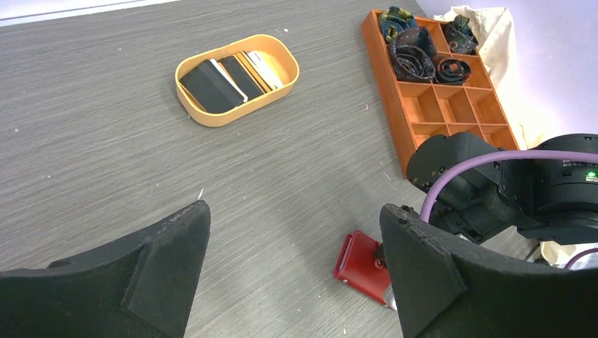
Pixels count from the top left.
[request] Tell me the width of the tray at column 260, row 42 in the real world. [centimetres] No need to be exact. Write numbers in words.
[reply] eleven centimetres
